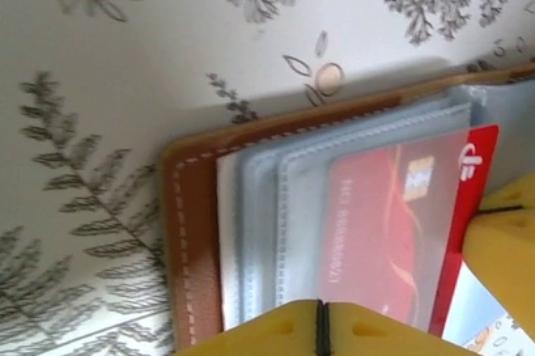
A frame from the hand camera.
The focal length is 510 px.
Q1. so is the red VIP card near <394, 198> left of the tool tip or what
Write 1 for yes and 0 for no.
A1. 0

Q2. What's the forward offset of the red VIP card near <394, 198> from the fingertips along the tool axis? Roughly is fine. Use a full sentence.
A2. The along-axis distance from the fingertips to the red VIP card near <394, 198> works out to 0.03m.

